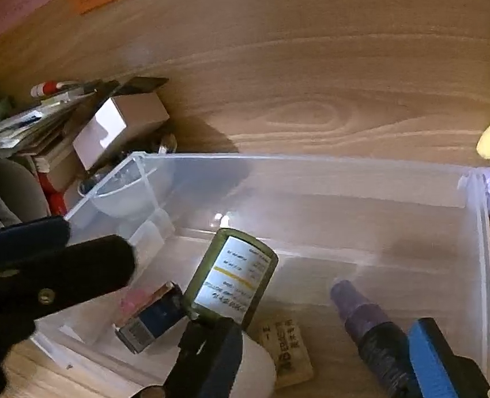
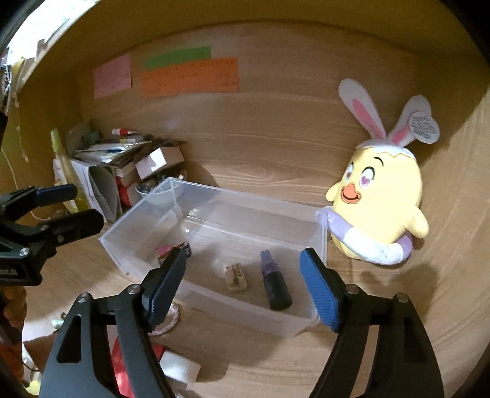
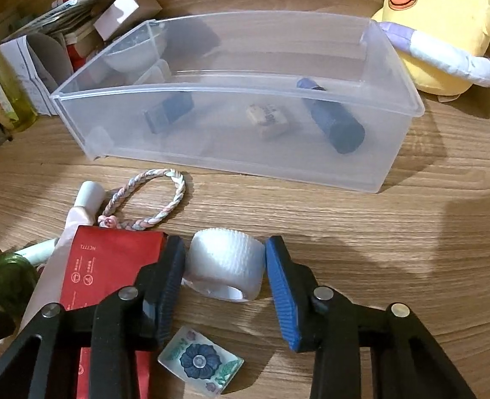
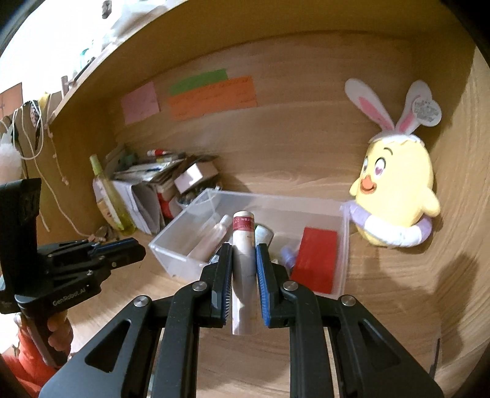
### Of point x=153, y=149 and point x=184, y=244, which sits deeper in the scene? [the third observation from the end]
point x=153, y=149

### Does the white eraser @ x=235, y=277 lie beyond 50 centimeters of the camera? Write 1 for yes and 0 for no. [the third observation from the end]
0

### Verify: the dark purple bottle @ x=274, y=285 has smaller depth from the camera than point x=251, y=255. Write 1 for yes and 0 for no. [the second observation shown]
1

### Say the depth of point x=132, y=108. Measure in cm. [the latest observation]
41.2 centimeters

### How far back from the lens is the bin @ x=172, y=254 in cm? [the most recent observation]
23.4 centimeters

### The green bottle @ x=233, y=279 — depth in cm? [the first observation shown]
18.4 centimeters

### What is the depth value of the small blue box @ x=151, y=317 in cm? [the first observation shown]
21.0 centimeters

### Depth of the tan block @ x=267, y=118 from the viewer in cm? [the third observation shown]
13.7 centimeters

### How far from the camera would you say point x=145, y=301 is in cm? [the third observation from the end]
6.1 centimeters

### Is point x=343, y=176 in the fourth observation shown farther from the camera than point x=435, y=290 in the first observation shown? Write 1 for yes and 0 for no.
1

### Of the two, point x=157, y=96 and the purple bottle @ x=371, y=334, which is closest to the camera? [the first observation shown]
the purple bottle @ x=371, y=334

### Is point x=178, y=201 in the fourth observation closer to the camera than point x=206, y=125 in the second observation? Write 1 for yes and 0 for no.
0

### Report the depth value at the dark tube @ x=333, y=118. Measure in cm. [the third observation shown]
12.4 centimeters

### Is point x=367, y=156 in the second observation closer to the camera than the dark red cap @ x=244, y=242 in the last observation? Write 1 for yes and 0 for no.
0

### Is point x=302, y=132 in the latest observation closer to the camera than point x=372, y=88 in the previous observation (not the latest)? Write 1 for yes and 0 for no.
0

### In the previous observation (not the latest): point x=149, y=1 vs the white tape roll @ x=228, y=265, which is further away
point x=149, y=1

